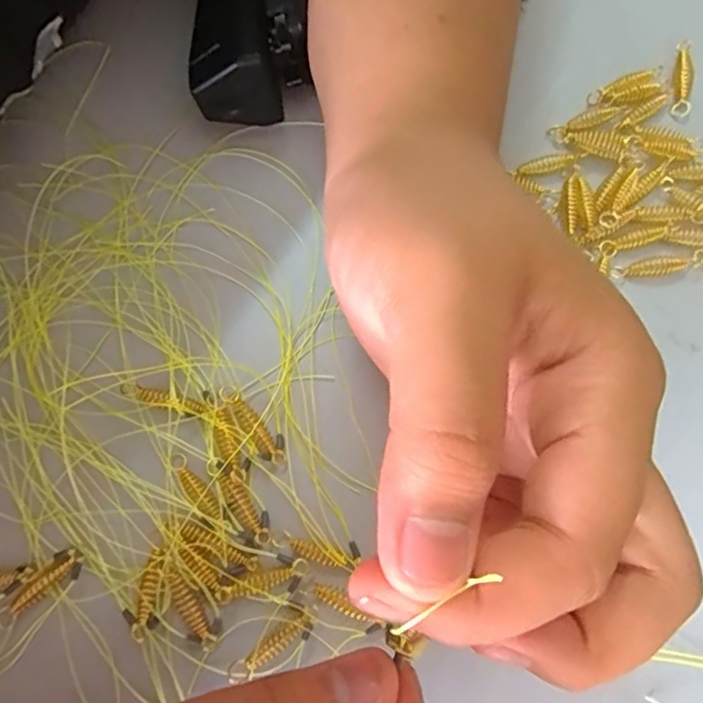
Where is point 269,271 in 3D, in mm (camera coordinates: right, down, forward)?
(-31, -30, 218)

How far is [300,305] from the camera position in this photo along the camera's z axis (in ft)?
0.705

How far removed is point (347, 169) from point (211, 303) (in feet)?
0.299

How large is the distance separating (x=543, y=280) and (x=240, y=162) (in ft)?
0.500

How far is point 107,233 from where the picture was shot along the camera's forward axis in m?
0.218

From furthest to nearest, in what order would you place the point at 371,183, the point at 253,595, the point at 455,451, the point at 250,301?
the point at 250,301, the point at 253,595, the point at 371,183, the point at 455,451

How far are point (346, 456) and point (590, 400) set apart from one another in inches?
4.01

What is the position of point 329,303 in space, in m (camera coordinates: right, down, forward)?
(-0.008, -0.018, 0.214)

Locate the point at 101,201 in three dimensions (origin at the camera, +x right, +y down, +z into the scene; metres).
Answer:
(-0.095, -0.057, 0.222)

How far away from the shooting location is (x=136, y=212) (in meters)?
0.221

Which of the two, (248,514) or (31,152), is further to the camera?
(31,152)

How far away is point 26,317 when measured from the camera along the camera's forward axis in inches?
8.22

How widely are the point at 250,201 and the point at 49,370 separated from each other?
9.5cm

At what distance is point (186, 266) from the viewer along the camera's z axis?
21.6cm

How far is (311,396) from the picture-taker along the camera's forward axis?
0.679ft

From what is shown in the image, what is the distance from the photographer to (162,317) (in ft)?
0.696

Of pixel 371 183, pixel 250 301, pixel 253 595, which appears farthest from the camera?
pixel 250 301

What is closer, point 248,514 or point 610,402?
point 610,402

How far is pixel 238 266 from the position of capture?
21.8 cm

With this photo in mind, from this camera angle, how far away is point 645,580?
0.122 metres

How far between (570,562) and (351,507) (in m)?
0.103

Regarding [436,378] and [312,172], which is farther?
[312,172]

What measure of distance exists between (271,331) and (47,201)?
10.0 centimetres
